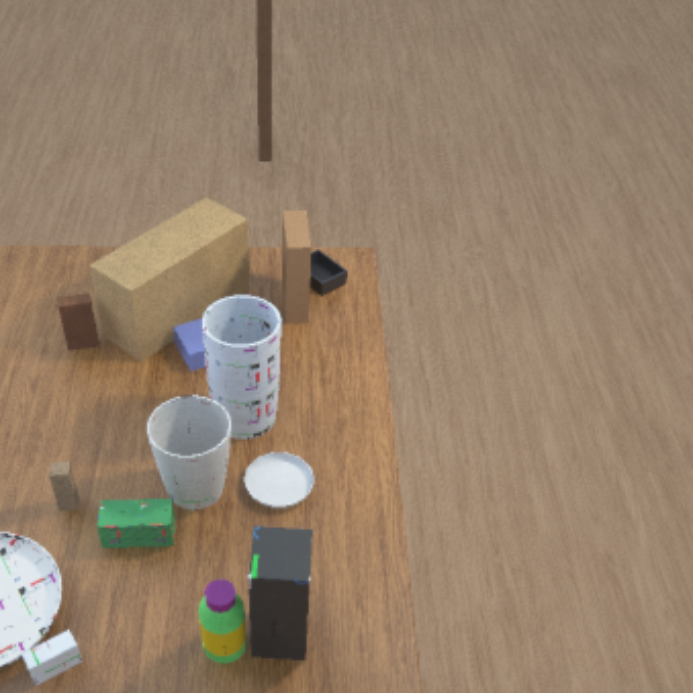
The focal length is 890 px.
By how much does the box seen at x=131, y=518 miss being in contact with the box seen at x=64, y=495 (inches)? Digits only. 1.5
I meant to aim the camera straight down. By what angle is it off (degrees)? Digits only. 48
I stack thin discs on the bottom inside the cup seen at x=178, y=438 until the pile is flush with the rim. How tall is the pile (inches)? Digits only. 4.2
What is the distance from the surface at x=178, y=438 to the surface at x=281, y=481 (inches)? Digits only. 5.3
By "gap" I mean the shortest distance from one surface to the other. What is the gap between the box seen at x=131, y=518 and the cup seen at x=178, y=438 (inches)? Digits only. 0.5
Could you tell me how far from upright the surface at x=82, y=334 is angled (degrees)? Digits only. 0
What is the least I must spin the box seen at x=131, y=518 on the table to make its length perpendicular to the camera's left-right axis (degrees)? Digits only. 82
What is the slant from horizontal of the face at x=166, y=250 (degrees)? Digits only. 0
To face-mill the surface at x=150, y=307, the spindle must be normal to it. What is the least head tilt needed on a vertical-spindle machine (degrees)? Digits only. 90
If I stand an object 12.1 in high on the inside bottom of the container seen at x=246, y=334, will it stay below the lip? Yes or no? No
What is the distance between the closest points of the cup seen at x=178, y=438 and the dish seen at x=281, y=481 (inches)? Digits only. 0.9
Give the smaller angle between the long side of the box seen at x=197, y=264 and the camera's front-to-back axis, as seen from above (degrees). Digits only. 36
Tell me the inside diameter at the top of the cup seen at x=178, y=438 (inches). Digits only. 3.5
